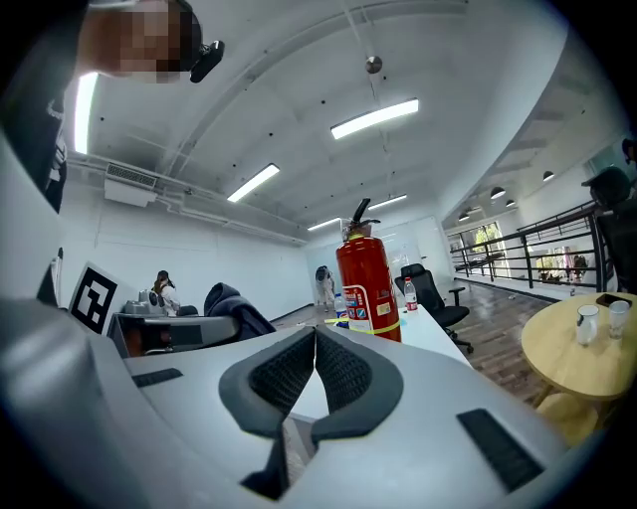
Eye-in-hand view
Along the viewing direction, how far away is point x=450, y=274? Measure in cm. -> 414.2cm
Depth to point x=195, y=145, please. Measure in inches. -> 70.9in
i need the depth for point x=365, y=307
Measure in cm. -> 33.0cm
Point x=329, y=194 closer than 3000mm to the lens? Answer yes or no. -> no
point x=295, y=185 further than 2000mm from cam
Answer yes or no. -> yes
